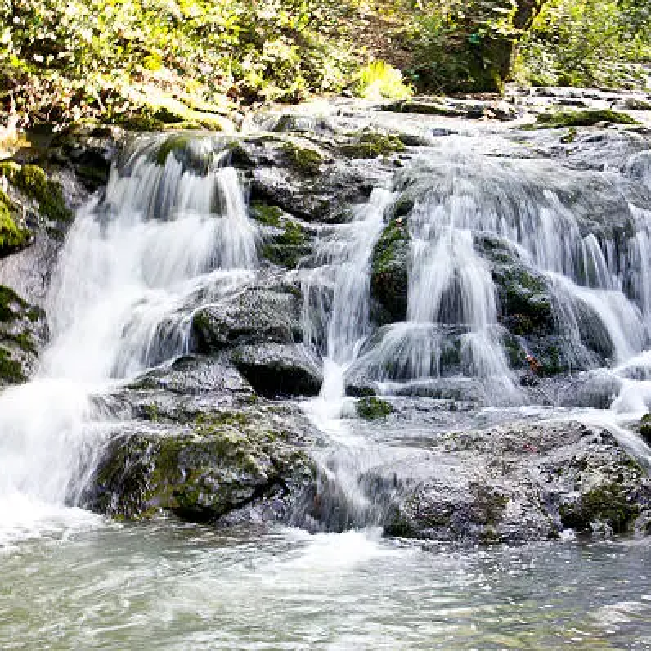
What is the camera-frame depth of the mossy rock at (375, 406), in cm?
713.3
